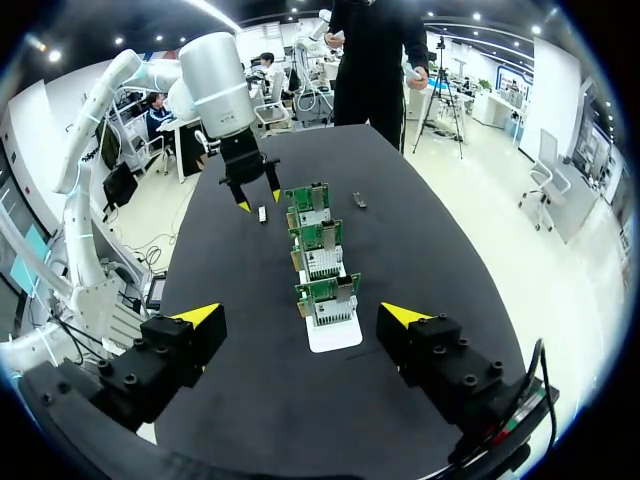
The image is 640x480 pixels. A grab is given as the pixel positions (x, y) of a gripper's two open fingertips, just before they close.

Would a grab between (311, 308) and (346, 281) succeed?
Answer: No

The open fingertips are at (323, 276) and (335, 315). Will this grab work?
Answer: Yes

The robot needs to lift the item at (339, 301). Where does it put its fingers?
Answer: [[291, 295], [366, 286]]

